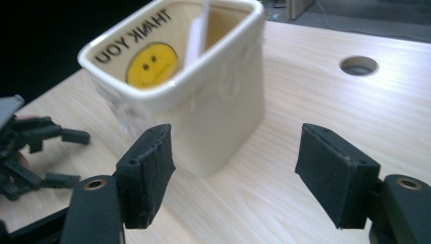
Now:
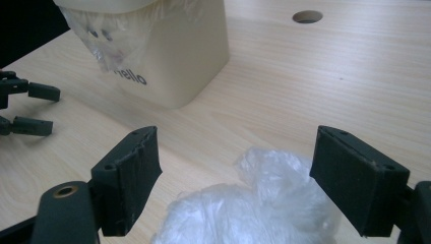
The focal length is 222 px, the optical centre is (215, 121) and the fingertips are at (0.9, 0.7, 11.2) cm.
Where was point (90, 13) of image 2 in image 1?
[117, 99]
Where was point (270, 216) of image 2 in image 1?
out of view
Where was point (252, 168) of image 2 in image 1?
out of view
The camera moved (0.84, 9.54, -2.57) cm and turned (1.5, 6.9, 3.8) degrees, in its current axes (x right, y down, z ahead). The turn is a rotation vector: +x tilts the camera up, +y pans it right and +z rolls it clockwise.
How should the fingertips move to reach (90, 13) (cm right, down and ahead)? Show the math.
Same point in image 1: (117, 99)
Lens distortion: small
Without the rotation = (117, 99) rotated by (-1.5, -6.9, -3.8) degrees = (82, 111)
Disparity in y = 111 - 13 = 98 px
Pixels from centre = 111 - 121 = -10 px
Depth = (focal length × move down - pixels from centre × move ahead) / disparity = (222 × 9.54 - (-10) × (-2.57)) / 98 = (2117.88 - 25.7) / 98 = 2092.18 / 98 = 21.3 cm
Right of the camera ≈ -12.1 cm
Down from the camera ≈ -10.5 cm
Offset = (right, down, depth) - fingertips = (-12.1, -10.5, 21.3) - (0.9, 0.7, 11.2) = (-13.0, -11.2, 10.1) cm
Between the fingers? no
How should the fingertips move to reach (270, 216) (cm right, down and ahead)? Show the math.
Same point in image 1: out of view, so can't triangulate
Depth ≈ 13.0 cm
Right of the camera = (x - centre x) × depth / focal length = (270 - 215) × 13.0 / 222 = 3.2 cm
Down from the camera = (y - centre y) × depth / focal length = (216 - 121) × 13.0 / 222 = 5.6 cm
Offset = (right, down, depth) - fingertips = (3.2, 5.6, 13.0) - (0.9, 0.7, 11.2) = (2.3, 4.9, 1.8) cm
Between the fingers? no
